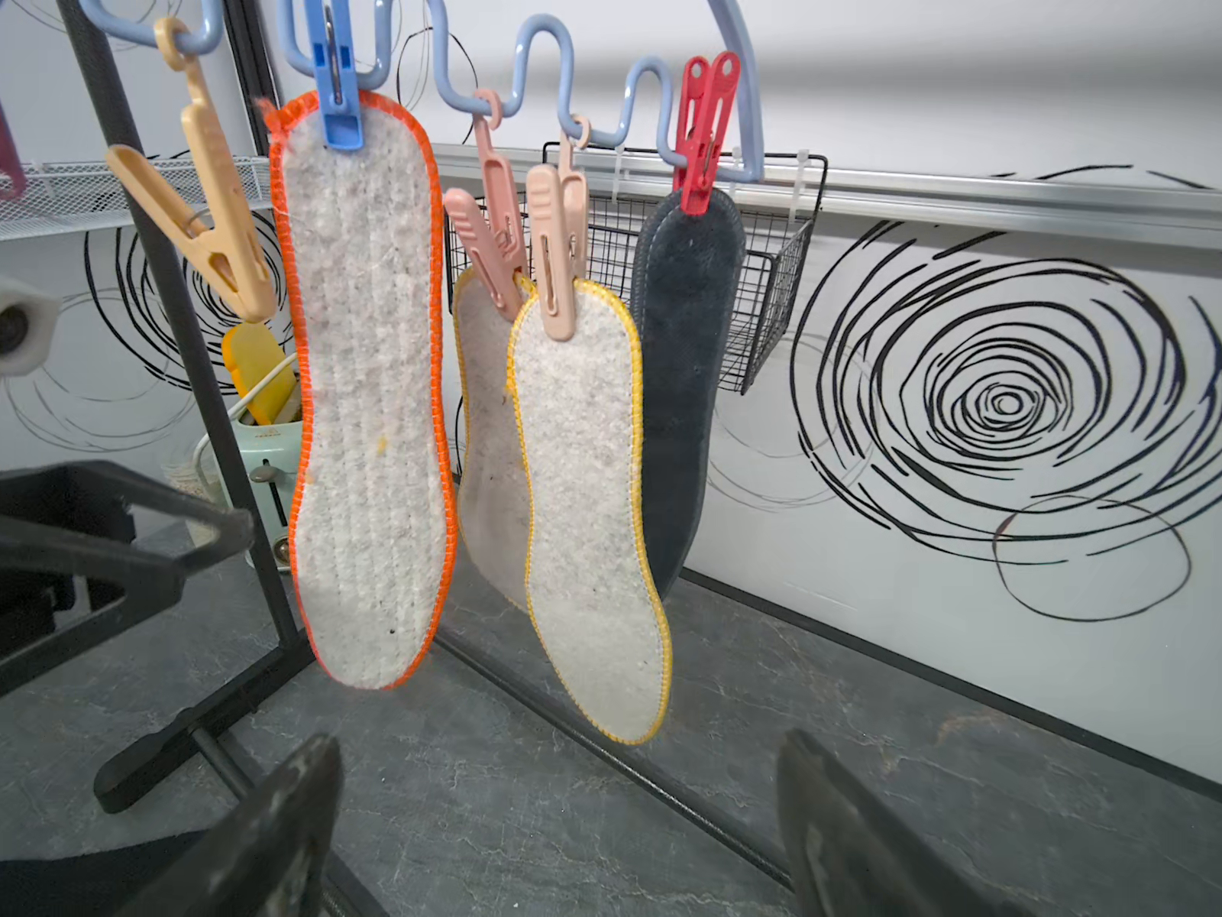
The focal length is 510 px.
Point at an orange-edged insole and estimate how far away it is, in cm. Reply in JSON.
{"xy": [359, 205], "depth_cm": 18.5}
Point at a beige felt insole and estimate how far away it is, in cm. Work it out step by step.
Position in the image: (599, 619)
Opposite edges: (570, 339), (610, 737)
Apparent size = sqrt((610 - 570)^2 + (737 - 339)^2) = 400 px
True size: about 18.9 cm
Depth = focal length * true size / apparent size = 510 * 18.9 / 400 = 24.1 cm
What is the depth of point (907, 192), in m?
0.380
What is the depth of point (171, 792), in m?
0.408
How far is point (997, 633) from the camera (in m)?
0.494
